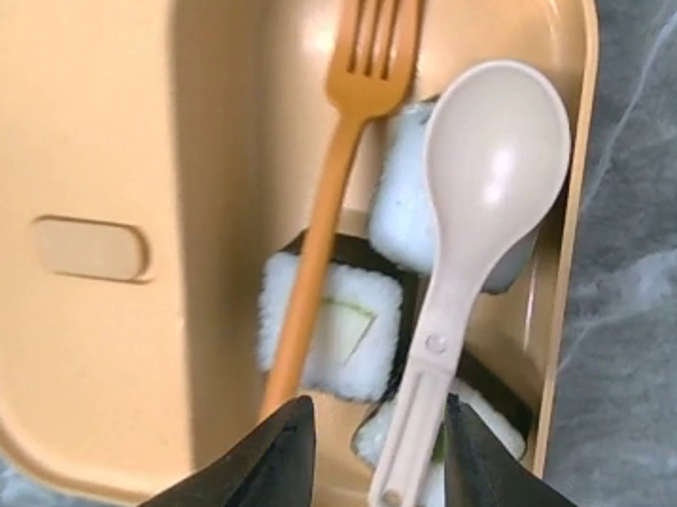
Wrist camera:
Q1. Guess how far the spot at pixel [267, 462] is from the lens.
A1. roughly 10.6 centimeters

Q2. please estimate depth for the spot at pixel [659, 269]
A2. roughly 20.4 centimeters

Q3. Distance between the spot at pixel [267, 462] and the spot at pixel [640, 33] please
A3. roughly 15.1 centimeters

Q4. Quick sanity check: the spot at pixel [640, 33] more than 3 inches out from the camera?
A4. yes

